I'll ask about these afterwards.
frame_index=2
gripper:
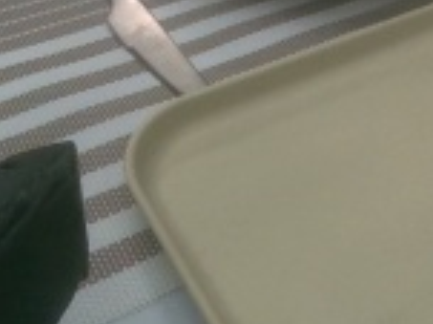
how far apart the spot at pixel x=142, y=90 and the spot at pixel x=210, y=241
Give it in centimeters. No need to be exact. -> 9cm
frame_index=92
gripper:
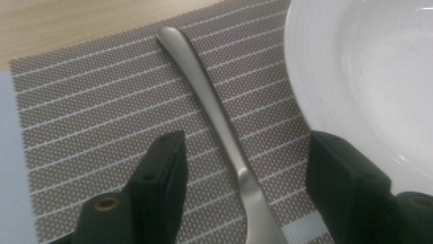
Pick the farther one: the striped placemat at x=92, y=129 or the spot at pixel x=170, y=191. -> The striped placemat at x=92, y=129
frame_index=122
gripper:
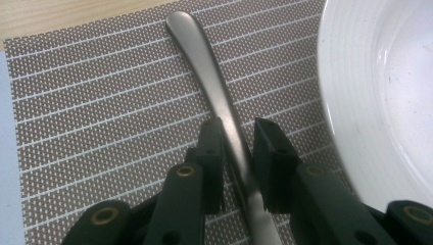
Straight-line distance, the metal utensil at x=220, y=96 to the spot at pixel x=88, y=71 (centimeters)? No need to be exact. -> 7cm
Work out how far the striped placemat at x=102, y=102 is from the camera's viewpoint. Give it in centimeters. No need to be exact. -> 11cm
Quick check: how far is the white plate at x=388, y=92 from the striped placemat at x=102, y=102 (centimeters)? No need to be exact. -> 15cm
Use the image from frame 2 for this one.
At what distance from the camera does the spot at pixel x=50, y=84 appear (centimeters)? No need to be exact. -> 26cm
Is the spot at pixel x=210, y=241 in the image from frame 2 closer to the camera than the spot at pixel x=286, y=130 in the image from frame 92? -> No
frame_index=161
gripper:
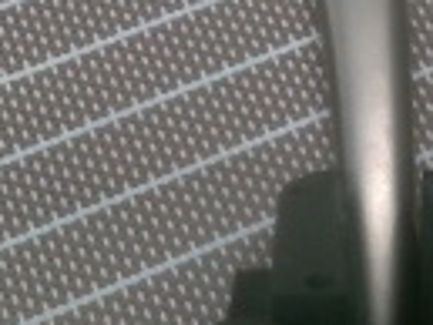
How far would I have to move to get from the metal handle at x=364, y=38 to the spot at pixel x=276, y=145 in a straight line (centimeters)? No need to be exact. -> 2cm
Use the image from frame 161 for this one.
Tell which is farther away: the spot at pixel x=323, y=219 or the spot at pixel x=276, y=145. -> The spot at pixel x=276, y=145
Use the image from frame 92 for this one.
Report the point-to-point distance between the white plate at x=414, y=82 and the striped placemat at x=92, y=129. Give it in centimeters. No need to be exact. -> 19cm
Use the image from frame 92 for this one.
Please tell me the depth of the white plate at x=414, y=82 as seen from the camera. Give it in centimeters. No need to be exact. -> 17cm
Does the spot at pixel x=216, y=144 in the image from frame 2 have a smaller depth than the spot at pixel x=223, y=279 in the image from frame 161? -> No
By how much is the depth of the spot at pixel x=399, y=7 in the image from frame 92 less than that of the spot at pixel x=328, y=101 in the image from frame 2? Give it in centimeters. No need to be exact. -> 6cm
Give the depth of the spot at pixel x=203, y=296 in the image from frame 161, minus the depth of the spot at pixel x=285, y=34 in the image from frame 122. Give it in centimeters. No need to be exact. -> -2cm
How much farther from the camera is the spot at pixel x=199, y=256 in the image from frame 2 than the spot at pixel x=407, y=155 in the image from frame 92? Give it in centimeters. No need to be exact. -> 5cm
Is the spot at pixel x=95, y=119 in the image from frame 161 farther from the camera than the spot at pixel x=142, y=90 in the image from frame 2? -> No
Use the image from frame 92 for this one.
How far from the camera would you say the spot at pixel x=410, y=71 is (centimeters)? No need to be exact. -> 17cm
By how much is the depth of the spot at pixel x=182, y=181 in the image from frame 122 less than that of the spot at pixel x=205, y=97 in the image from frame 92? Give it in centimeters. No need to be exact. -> 10cm
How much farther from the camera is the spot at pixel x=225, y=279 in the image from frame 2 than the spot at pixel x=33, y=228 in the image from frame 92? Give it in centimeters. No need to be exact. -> 6cm
